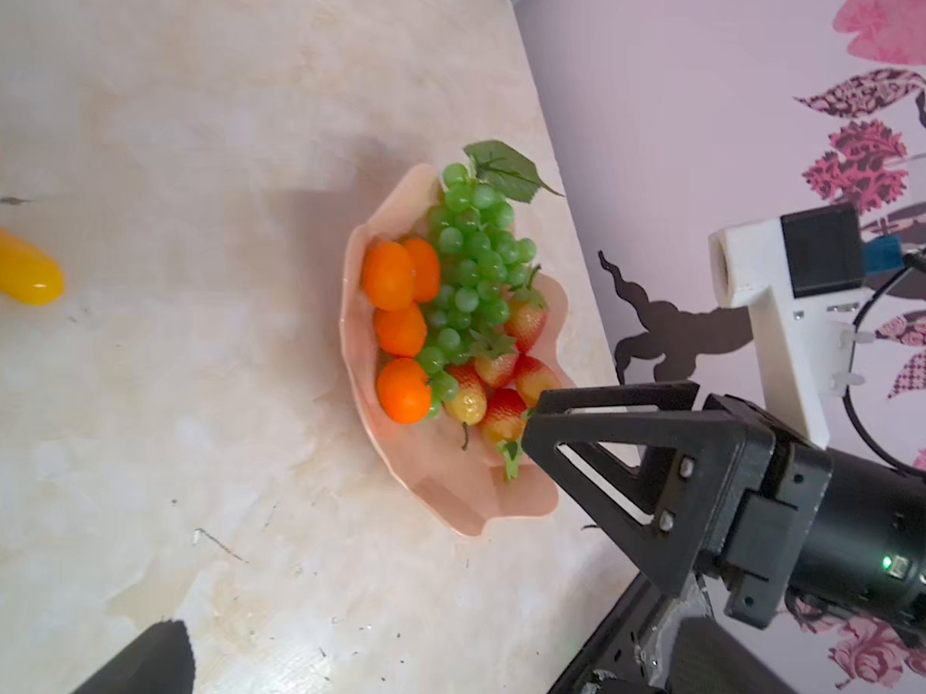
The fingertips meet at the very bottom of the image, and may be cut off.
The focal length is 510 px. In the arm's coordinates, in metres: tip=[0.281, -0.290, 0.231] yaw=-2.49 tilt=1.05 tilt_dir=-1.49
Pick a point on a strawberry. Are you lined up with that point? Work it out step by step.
Strawberry: pixel (504, 422)
Going straight down, the gripper lands at: (114, 599)
Gap right in the picture: about 0.238 m
Gap up in the picture: about 0.110 m
Picture right, in the arm's axes = (cos(yaw), sin(yaw)) = (cos(-2.49), sin(-2.49)) = (-0.795, -0.606)
Picture up, in the arm's axes = (-sin(yaw), cos(yaw)) = (0.606, -0.795)
Move = gap right * picture right + gap up * picture up = 0.238 * (-0.795, -0.606) + 0.110 * (0.606, -0.795) = (-0.123, -0.232) m
Target = tip + move = (0.281, -0.290) + (-0.123, -0.232) = (0.158, -0.522) m
Distance to move = sqrt((-0.123)^2 + (-0.232)^2) = 0.263 m
Lined up (within 0.02 m)? 0.263 >= 0.02, so no
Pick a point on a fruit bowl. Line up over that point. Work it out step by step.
Fruit bowl: pixel (453, 475)
Going straight down, the gripper lands at: (114, 599)
Gap right in the picture: about 0.201 m
Gap up in the picture: about 0.071 m
Picture right, in the arm's axes = (cos(yaw), sin(yaw)) = (cos(-2.49), sin(-2.49)) = (-0.795, -0.606)
Picture up, in the arm's axes = (-sin(yaw), cos(yaw)) = (0.606, -0.795)
Move = gap right * picture right + gap up * picture up = 0.201 * (-0.795, -0.606) + 0.071 * (0.606, -0.795) = (-0.117, -0.178) m
Target = tip + move = (0.281, -0.290) + (-0.117, -0.178) = (0.164, -0.468) m
Distance to move = sqrt((-0.117)^2 + (-0.178)^2) = 0.213 m
Already lined up (within 0.02 m)? 0.213 >= 0.02, so no
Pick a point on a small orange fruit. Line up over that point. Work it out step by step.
Small orange fruit: pixel (386, 262)
Going straight down, the gripper lands at: (114, 599)
Gap right in the picture: about 0.106 m
Gap up in the picture: about 0.183 m
Picture right, in the arm's axes = (cos(yaw), sin(yaw)) = (cos(-2.49), sin(-2.49)) = (-0.795, -0.606)
Picture up, in the arm's axes = (-sin(yaw), cos(yaw)) = (0.606, -0.795)
Move = gap right * picture right + gap up * picture up = 0.106 * (-0.795, -0.606) + 0.183 * (0.606, -0.795) = (0.027, -0.210) m
Target = tip + move = (0.281, -0.290) + (0.027, -0.210) = (0.308, -0.500) m
Distance to move = sqrt(0.027^2 + (-0.210)^2) = 0.212 m
Already lined up (within 0.02 m)? 0.212 >= 0.02, so no
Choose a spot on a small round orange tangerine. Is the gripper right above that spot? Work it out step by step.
Small round orange tangerine: pixel (401, 329)
Going straight down, the gripper lands at: (114, 599)
Gap right in the picture: about 0.140 m
Gap up in the picture: about 0.157 m
Picture right, in the arm's axes = (cos(yaw), sin(yaw)) = (cos(-2.49), sin(-2.49)) = (-0.795, -0.606)
Picture up, in the arm's axes = (-sin(yaw), cos(yaw)) = (0.606, -0.795)
Move = gap right * picture right + gap up * picture up = 0.140 * (-0.795, -0.606) + 0.157 * (0.606, -0.795) = (-0.016, -0.210) m
Target = tip + move = (0.281, -0.290) + (-0.016, -0.210) = (0.265, -0.500) m
Distance to move = sqrt((-0.016)^2 + (-0.210)^2) = 0.211 m
Lined up (within 0.02 m)? 0.211 >= 0.02, so no
